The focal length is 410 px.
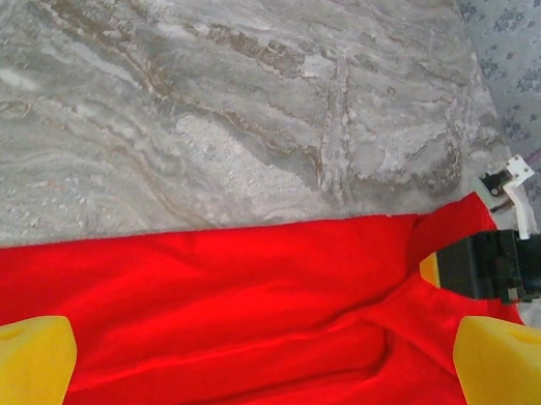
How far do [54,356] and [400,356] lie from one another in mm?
407

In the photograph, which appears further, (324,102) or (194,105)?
(324,102)

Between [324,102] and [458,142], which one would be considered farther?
[458,142]

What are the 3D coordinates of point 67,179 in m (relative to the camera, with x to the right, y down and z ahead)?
(-0.162, -0.018, 0.319)

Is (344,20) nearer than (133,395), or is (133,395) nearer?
(133,395)

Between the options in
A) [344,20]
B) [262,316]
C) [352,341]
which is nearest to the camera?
[262,316]

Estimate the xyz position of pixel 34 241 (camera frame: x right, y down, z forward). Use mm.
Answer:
(-176, 30, 298)

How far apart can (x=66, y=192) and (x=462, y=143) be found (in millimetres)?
525

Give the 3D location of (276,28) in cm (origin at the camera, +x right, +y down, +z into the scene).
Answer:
(0.7, -20.4, 46.7)

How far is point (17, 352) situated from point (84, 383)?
254mm

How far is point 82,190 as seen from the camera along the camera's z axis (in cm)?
32.3

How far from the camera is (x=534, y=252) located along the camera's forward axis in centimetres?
36.2

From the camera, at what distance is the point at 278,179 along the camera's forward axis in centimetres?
41.9

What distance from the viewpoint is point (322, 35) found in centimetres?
50.3

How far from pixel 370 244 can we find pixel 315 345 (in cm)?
12.4

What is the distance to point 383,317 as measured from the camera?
1.404ft

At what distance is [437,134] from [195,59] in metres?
0.353

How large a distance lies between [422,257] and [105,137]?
34.9 cm

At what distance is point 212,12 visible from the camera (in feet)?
1.405

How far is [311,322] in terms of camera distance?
389 millimetres

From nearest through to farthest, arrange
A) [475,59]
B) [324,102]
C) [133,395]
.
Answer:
[133,395] < [324,102] < [475,59]

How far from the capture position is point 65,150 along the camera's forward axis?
32.4cm

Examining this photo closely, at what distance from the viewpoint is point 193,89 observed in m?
0.395
